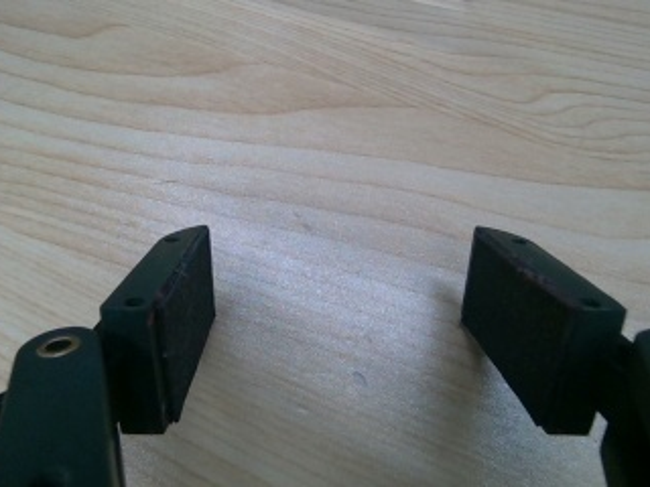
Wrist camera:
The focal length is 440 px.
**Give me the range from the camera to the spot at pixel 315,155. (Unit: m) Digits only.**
0.128

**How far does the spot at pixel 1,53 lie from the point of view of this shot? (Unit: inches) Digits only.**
5.7

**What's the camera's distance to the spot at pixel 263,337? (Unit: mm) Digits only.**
101

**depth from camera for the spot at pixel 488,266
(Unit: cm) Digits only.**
8.4

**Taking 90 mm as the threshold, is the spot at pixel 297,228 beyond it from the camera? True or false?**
True.

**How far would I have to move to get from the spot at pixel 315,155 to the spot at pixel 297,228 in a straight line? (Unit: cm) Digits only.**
2.5

